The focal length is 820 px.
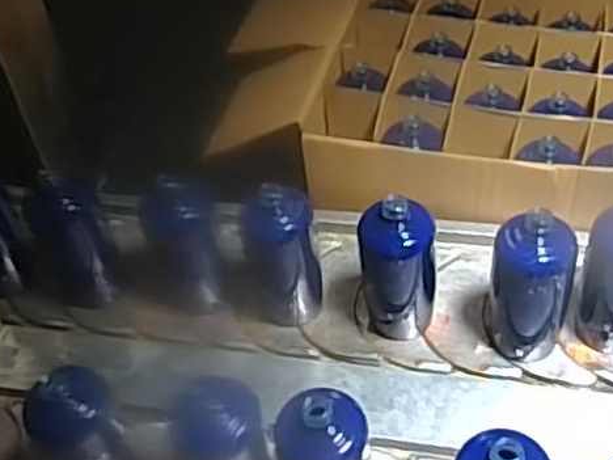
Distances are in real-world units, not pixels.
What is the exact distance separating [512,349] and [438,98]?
35.8 centimetres

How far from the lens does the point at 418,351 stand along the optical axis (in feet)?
3.076

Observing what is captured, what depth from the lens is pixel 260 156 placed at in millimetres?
1096

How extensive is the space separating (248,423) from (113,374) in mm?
282

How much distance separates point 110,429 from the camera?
83.2cm

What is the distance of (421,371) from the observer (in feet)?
2.978

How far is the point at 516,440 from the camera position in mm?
654

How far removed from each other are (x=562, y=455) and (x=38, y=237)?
2.099 ft

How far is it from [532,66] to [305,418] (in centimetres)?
63.1

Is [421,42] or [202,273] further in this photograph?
[421,42]

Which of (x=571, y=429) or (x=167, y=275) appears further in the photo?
(x=167, y=275)

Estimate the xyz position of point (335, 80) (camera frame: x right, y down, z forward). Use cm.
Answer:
(4.2, -20.5, 114.3)

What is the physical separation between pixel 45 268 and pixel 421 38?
604 mm

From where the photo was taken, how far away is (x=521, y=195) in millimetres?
1001

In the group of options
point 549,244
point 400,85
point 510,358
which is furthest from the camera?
point 400,85

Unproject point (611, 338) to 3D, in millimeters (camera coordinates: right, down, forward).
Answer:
(335, 120, 891)

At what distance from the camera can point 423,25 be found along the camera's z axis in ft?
3.899

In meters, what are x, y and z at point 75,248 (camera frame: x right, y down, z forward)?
(-0.274, 0.023, 0.984)

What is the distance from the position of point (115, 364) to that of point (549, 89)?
2.122 ft

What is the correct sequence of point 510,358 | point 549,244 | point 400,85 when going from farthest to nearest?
point 400,85
point 510,358
point 549,244

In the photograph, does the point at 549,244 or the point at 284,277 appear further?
the point at 284,277

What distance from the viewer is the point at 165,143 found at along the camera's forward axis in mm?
2114

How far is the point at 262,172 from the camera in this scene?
109.7 cm
